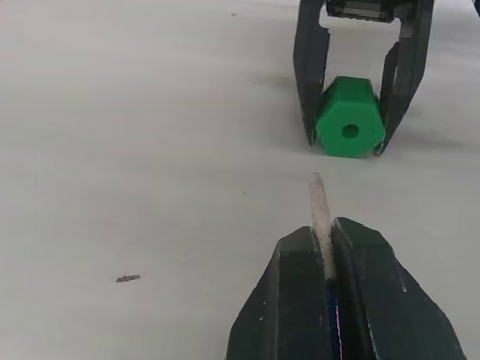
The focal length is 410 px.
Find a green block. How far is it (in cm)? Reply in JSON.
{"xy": [349, 124], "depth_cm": 17.9}
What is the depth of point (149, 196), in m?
0.163
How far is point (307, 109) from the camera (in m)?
0.185
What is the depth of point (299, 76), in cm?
18.5
